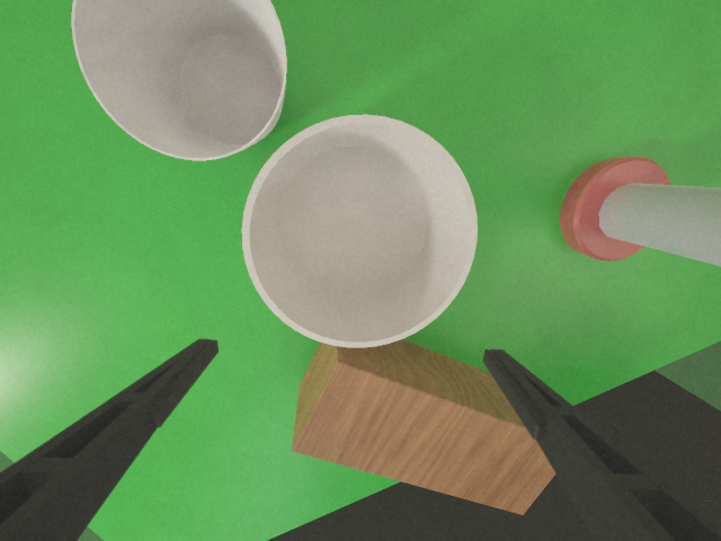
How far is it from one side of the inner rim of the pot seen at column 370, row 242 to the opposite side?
14.2 cm
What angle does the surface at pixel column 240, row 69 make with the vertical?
90°
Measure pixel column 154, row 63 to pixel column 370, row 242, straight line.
18.9 cm
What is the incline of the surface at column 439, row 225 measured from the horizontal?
80°
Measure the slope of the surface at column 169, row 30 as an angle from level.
81°
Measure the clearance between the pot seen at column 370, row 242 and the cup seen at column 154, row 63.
1.0 cm
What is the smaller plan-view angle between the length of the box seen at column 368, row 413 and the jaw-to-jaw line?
23°
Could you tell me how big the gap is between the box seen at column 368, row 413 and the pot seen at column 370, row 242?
0.8 cm
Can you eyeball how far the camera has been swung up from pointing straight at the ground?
19°
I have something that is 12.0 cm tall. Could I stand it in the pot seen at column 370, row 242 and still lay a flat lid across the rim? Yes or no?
no
